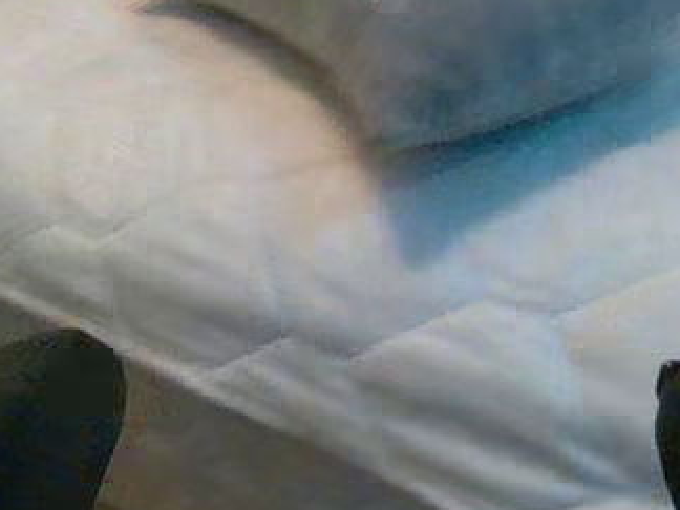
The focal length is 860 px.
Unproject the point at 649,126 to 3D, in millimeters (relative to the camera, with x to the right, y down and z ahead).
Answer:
(166, -68, 469)

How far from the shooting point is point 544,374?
15.56 inches

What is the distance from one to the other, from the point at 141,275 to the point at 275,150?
110 millimetres

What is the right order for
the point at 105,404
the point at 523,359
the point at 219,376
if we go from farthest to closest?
the point at 219,376
the point at 523,359
the point at 105,404

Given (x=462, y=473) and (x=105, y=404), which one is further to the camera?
(x=462, y=473)

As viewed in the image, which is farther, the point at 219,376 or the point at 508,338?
the point at 219,376

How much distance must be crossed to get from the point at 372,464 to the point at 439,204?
14.2 centimetres

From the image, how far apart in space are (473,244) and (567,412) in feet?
0.318

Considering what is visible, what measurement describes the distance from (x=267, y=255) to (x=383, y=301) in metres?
0.075

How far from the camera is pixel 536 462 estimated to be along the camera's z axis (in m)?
0.398

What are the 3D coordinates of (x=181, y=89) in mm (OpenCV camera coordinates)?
(-108, -112, 591)

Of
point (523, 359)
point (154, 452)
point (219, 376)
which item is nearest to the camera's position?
point (523, 359)

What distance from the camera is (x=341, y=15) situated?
0.436 m

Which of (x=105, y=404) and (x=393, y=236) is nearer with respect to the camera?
(x=105, y=404)

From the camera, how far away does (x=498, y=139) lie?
18.79 inches

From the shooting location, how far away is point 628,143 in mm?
461

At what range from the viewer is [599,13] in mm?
417

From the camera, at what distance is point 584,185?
44.4 cm

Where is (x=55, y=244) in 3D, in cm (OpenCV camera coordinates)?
(-18.2, -0.6, 54.7)

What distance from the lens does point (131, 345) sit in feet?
1.727

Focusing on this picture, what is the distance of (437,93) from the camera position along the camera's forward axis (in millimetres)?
399

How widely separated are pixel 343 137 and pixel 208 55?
16.5 cm

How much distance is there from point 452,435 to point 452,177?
0.454ft
